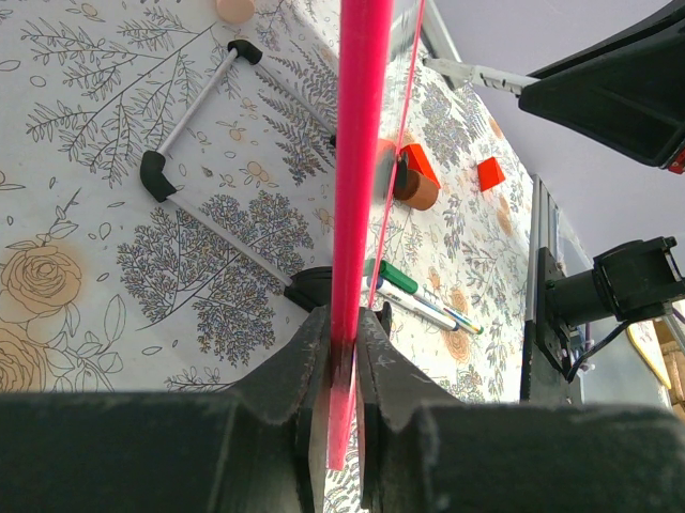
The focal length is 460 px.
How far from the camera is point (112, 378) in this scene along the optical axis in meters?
0.181

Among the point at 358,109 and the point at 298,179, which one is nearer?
the point at 358,109

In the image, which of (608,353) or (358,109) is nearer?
(358,109)

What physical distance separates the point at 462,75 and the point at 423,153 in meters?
0.192

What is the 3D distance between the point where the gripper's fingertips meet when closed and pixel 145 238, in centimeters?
11.6

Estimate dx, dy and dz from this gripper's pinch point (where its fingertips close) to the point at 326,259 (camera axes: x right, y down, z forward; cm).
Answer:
(-1.0, -1.8, 15.8)

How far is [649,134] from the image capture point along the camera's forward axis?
0.234m

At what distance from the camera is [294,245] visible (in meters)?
0.288

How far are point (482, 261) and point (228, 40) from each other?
0.329 metres

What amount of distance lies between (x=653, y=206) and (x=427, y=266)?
62.3 centimetres

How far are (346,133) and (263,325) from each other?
0.188m

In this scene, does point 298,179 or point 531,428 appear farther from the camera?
point 298,179

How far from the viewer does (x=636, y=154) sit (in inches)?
9.42

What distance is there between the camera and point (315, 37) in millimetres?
407

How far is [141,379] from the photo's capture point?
189 mm

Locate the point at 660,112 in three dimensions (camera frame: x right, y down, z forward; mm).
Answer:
(160, -72, 227)

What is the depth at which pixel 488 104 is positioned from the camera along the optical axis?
771mm

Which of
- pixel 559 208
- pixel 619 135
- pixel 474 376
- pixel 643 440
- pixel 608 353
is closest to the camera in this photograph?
pixel 643 440

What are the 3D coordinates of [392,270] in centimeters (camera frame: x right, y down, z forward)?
(3.7, 1.1, 34.0)

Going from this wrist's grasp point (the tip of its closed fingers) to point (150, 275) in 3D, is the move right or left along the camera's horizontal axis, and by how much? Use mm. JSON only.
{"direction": "left", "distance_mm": 87}

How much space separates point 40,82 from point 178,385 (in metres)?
0.148

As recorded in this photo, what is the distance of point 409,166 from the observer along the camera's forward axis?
1.441 feet

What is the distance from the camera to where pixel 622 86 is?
22.9 centimetres

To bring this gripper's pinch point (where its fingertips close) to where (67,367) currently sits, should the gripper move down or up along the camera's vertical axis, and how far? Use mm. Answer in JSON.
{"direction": "down", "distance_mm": 21}

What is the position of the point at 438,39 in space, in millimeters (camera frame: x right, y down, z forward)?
(132, -300, 632)

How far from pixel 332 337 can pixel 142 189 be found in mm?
152

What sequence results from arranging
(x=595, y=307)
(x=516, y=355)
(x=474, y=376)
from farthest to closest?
(x=595, y=307)
(x=516, y=355)
(x=474, y=376)
